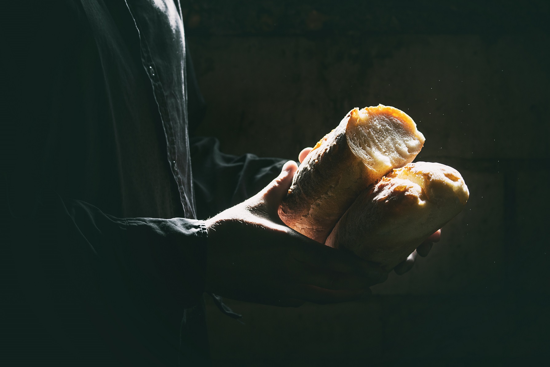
how far away is the crusty bread at [348, 167] from the camera in this shot
Use centimetres. Format: JSON
=> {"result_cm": 37}
